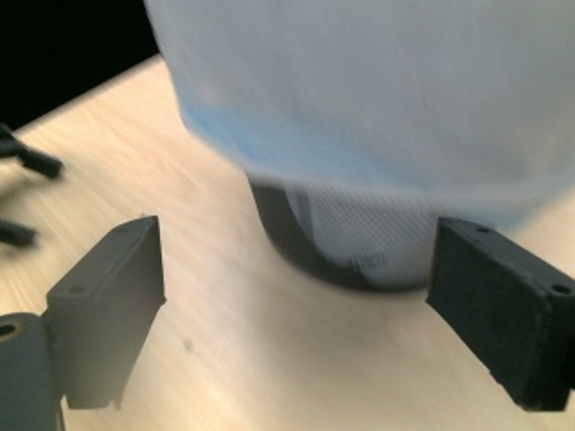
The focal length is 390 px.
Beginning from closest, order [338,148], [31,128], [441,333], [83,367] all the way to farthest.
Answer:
[83,367]
[338,148]
[441,333]
[31,128]

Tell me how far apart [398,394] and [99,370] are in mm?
210

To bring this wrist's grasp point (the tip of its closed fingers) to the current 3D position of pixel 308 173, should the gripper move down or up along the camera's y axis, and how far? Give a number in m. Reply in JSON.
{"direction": "up", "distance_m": 0.024}

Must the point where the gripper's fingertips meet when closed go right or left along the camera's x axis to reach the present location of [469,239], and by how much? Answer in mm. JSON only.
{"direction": "right", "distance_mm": 38}

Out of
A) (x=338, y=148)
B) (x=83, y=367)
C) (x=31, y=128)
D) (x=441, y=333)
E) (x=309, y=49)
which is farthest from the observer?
(x=31, y=128)

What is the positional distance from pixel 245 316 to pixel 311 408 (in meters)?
0.08

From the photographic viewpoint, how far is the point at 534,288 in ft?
0.23

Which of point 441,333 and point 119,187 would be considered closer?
point 441,333

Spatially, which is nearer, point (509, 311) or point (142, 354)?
point (509, 311)

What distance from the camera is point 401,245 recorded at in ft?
0.79

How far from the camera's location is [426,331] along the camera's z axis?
26.0cm

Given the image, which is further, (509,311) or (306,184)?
(306,184)

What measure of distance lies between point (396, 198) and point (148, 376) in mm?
199

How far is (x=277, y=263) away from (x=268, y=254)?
12 mm

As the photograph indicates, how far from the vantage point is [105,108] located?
0.52 meters

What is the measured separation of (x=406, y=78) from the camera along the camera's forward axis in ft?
0.46

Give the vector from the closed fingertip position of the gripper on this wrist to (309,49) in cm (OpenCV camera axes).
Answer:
(0.6, -6.5, 2.5)

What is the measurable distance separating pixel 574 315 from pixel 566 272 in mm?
256

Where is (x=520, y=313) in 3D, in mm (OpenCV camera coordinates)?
(43, 18, 74)

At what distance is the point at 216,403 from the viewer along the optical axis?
24.0 cm

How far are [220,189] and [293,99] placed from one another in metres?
0.23

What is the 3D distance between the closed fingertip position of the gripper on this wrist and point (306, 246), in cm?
15.7

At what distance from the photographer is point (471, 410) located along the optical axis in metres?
0.23

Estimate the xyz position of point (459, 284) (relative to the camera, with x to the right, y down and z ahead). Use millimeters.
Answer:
(39, 16, 91)

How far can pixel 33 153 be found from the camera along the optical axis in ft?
1.27

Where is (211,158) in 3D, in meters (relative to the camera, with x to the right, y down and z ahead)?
(-0.082, -0.060, 0.412)

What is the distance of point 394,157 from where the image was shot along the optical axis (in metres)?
0.16
